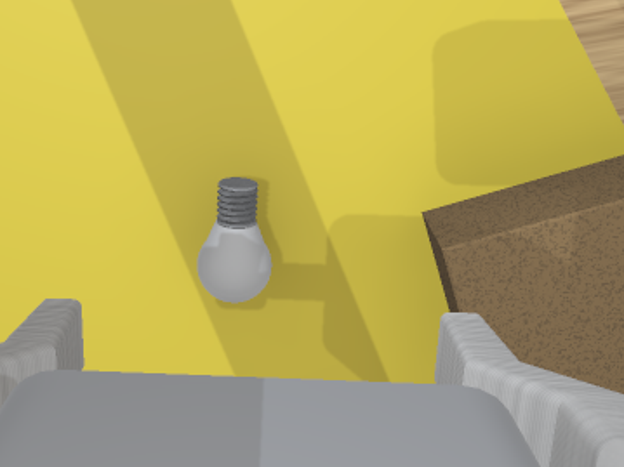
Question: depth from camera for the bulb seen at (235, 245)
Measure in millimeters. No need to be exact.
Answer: 236 mm

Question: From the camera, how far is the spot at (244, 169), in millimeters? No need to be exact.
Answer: 249 mm

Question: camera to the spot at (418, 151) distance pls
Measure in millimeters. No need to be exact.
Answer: 249 mm

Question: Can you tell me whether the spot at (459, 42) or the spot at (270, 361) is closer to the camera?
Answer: the spot at (459, 42)

